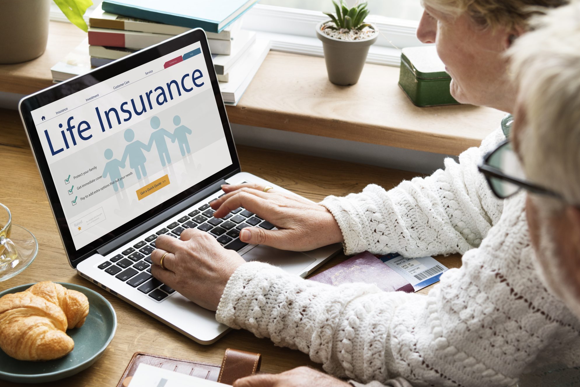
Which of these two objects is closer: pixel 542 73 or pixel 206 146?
pixel 542 73

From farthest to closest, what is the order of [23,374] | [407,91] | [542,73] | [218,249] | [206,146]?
[407,91] > [206,146] > [218,249] > [23,374] > [542,73]

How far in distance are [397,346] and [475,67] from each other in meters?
0.42

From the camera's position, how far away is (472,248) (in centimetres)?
114

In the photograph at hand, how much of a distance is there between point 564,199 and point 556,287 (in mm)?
132

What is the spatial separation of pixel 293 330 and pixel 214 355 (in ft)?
0.40

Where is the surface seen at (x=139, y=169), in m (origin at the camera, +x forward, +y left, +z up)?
(1.14, 0.27, 0.04)

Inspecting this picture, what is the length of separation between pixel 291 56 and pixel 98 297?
959 mm

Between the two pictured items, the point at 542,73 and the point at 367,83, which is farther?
the point at 367,83

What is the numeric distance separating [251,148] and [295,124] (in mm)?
132

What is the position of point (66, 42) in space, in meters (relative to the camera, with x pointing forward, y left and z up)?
(1.69, 0.59, 0.40)

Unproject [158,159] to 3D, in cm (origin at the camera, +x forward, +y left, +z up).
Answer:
(117, 24, 6)

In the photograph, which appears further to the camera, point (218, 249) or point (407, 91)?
point (407, 91)

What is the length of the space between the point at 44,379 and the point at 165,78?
22.4 inches

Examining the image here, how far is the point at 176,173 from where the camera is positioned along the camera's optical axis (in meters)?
1.20

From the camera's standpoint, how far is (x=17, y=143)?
1.45m

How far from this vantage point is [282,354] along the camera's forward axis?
932 millimetres

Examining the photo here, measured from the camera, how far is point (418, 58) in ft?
4.82

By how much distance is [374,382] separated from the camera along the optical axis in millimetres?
825

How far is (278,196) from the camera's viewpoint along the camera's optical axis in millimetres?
1195

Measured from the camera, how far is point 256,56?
5.22 feet

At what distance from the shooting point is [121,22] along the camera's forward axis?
1399mm

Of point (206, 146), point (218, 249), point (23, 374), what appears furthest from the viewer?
point (206, 146)
